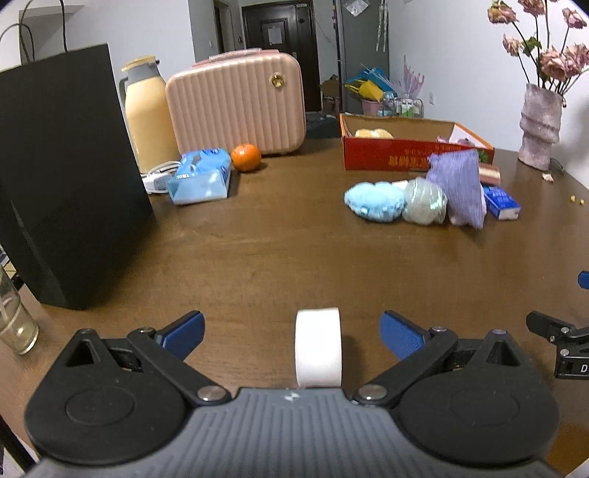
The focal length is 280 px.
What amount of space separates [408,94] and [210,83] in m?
2.176

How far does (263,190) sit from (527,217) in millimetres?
479

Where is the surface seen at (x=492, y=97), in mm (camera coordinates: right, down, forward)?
(948, -706, 905)

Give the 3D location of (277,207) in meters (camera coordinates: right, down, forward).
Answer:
(-0.024, -0.058, 0.423)

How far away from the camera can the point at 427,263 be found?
0.296m

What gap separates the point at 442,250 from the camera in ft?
1.019

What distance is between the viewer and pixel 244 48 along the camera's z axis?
12.033 ft

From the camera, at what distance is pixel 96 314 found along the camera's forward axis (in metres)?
0.272

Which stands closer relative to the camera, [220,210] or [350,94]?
[220,210]

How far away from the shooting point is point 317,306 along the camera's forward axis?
265 millimetres

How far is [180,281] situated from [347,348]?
206 millimetres

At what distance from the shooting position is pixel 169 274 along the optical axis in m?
0.321

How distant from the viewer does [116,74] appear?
2.085m

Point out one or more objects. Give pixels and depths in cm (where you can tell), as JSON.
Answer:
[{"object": "glass", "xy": [15, 324]}, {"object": "tissue pack", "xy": [201, 177], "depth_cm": 43.3}, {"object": "pink case", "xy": [236, 101], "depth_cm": 51.7}, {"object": "black paper bag", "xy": [63, 177], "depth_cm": 24.3}, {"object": "orange", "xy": [246, 157], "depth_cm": 52.5}, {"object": "cream flask", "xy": [145, 114], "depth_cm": 53.6}]

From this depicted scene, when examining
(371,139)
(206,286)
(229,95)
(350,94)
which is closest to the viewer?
(206,286)

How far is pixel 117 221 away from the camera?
36.5 centimetres

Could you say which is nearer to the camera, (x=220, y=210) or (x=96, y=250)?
(x=96, y=250)

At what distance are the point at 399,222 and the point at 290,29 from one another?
4.716 metres
